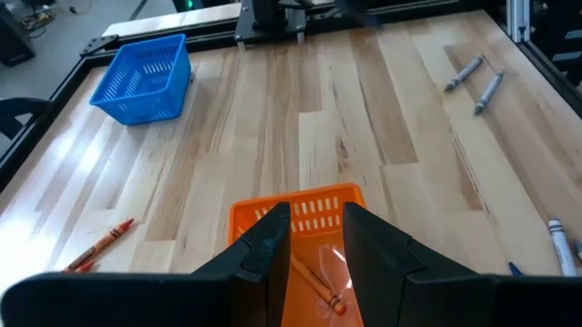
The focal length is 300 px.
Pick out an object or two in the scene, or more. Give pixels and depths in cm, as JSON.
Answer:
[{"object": "basket", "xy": [299, 207], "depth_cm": 26.2}, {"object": "orange crayon", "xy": [320, 289], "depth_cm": 25.3}]

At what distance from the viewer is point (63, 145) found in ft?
1.439

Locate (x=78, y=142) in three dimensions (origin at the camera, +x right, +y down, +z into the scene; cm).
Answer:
(-32.1, -3.6, 43.7)

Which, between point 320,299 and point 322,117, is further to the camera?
point 322,117

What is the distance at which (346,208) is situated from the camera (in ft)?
0.321

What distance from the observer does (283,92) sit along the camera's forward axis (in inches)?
17.13

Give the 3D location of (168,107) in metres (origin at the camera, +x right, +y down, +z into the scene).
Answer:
(-0.175, -0.082, 0.414)

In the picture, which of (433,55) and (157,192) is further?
(433,55)

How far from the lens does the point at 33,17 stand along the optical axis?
312.5cm

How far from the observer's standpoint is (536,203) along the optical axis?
0.896 ft

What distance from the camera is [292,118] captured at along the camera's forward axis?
0.397 meters

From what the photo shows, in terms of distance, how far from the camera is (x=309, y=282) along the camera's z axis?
0.259 m

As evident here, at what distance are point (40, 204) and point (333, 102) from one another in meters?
0.402

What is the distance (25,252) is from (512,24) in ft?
2.291

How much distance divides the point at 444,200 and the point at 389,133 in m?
0.102

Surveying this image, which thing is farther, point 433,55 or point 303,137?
point 433,55

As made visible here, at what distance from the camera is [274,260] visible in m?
0.064

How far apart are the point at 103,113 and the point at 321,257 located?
424mm
